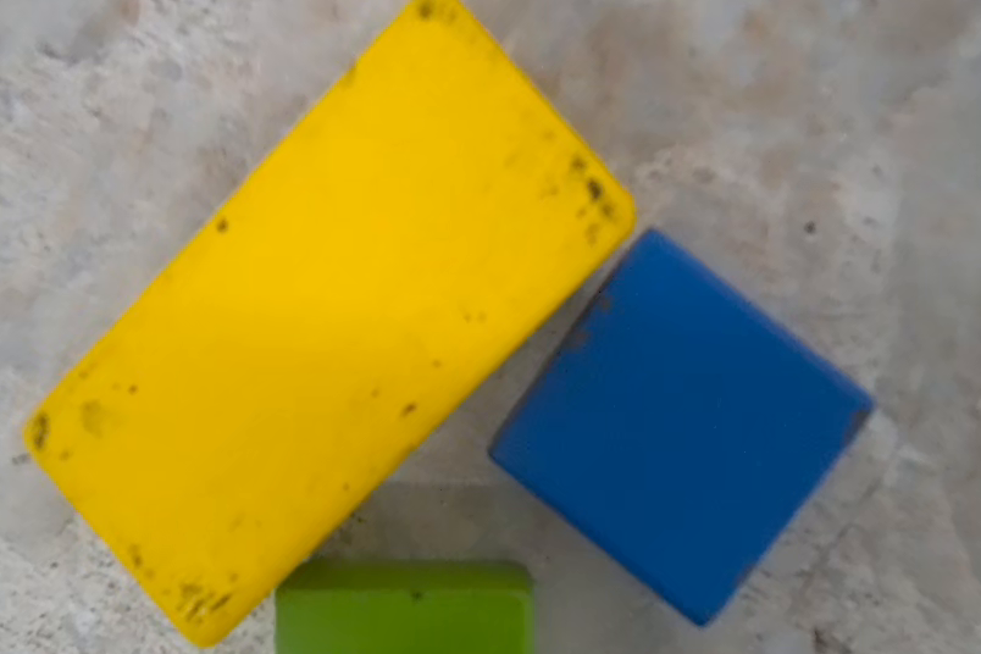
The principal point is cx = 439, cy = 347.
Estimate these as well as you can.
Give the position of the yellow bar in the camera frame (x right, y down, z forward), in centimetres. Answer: (-0.7, -0.9, 7.8)
